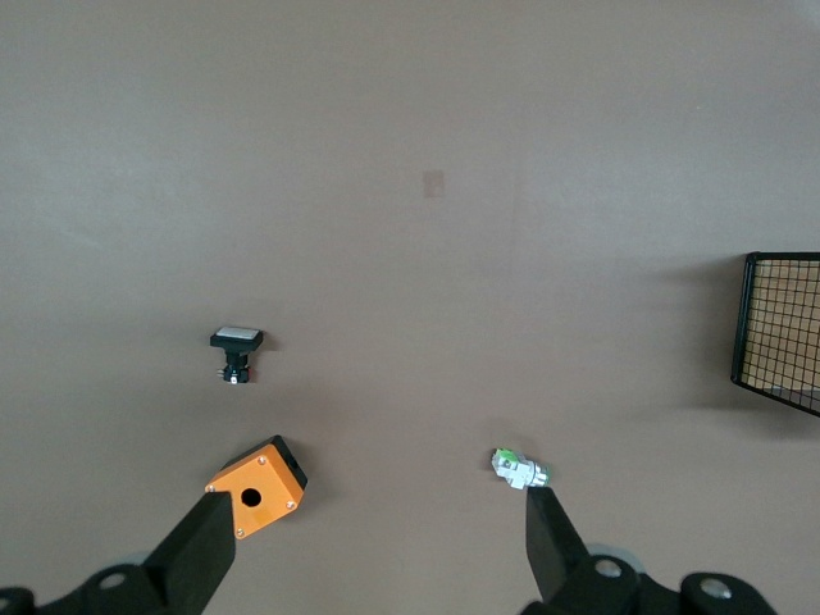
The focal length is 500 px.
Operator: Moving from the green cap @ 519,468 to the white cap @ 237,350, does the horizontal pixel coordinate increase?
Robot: no
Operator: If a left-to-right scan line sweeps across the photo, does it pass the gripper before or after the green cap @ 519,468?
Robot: before
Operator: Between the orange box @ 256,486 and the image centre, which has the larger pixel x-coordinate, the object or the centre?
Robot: the centre
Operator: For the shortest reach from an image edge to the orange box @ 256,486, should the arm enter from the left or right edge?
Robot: left
